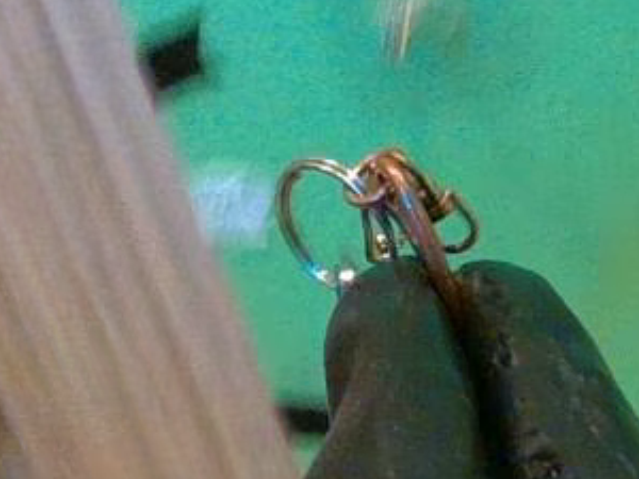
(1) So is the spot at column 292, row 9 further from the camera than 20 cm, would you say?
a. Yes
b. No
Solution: a
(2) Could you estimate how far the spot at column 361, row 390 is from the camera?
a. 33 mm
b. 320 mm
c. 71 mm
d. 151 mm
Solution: c
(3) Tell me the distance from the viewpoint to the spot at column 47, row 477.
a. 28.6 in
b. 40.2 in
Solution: a
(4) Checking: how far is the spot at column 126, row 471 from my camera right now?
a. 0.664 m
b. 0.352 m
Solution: a
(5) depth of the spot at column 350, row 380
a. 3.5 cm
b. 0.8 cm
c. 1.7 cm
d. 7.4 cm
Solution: d
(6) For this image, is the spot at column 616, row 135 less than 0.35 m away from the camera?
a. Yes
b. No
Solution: a
